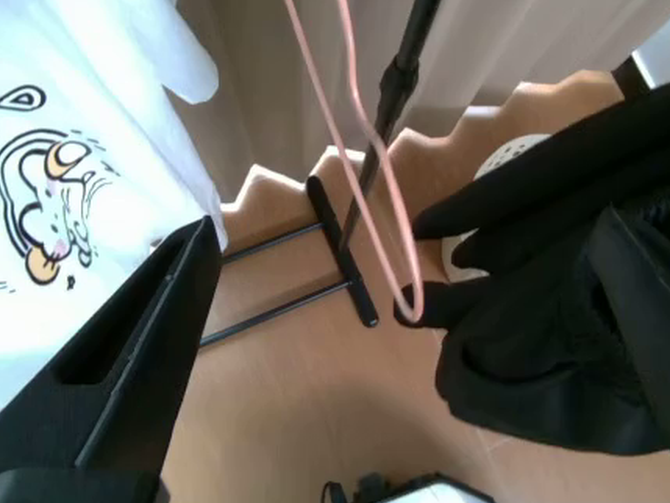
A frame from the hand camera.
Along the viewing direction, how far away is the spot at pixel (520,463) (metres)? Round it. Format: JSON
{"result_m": 1.2}

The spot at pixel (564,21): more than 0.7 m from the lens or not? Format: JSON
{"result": true}

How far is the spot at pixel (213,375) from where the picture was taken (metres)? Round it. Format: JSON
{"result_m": 1.2}

